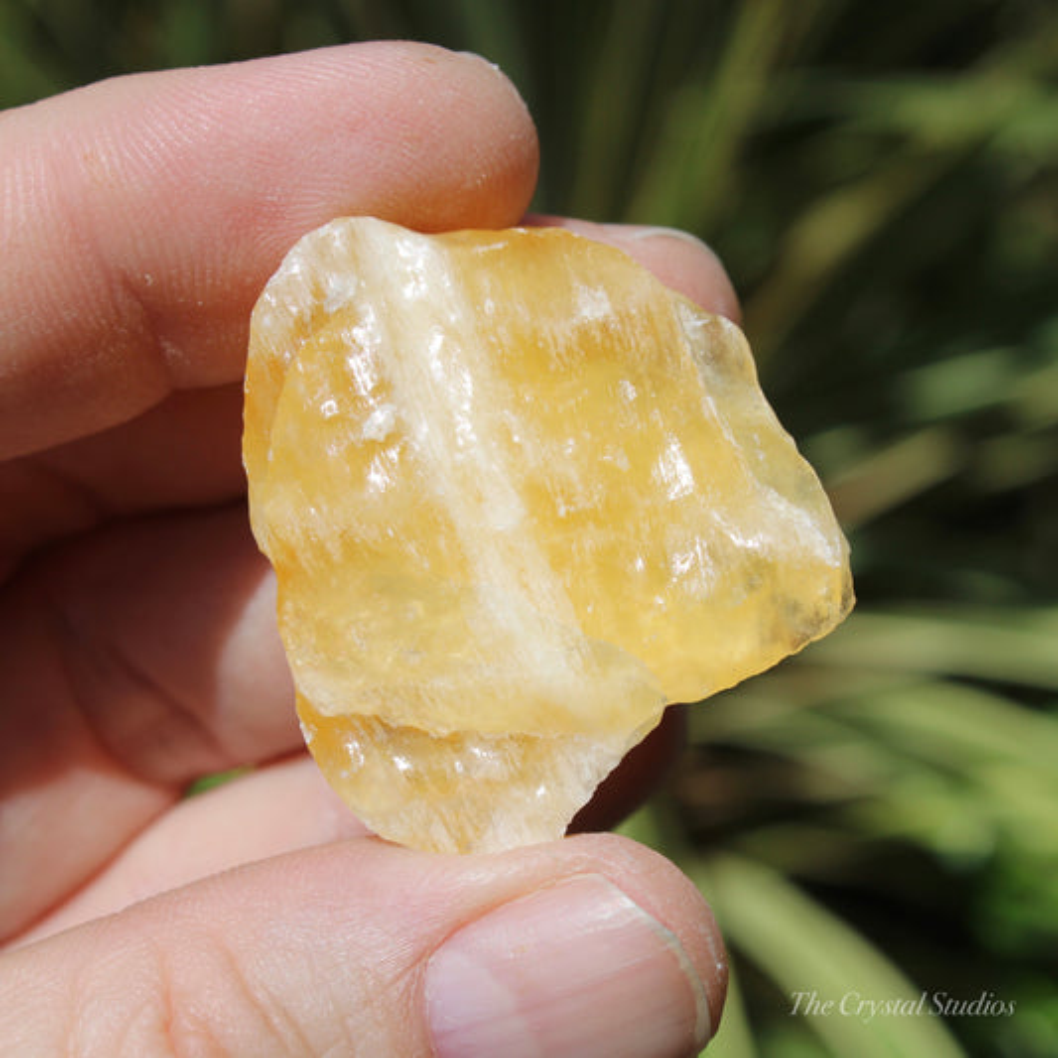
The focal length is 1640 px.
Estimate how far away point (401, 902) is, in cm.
10.4
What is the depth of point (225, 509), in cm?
14.1
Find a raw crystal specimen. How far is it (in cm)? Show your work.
Pixel: (513, 517)
Edges: (394, 225), (602, 773)
Size in pixels = √((602 - 394)² + (773 - 225)²) = 586 px
True size ≈ 3.9 cm
Depth = focal length · true size / size in pixels = 1640 · 3.9 / 586 = 10.9 cm
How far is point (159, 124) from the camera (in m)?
0.118
